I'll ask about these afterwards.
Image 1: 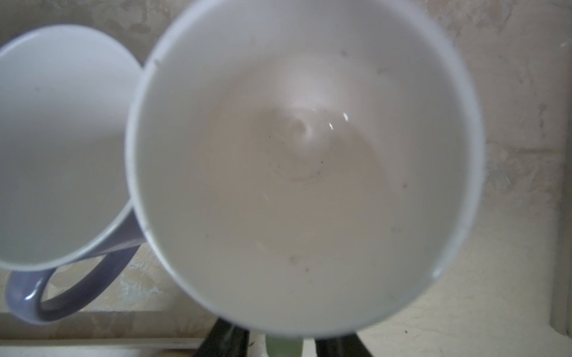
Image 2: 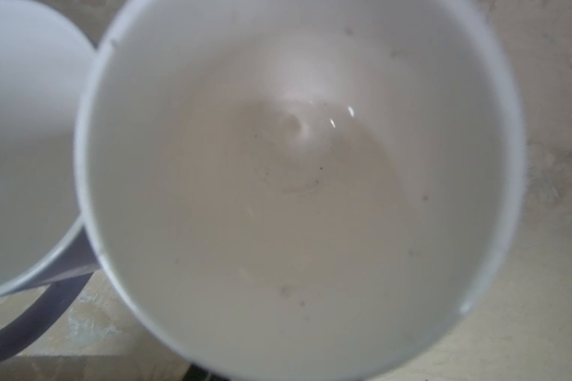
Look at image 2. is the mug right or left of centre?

left

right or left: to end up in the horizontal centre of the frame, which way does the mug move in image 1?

right

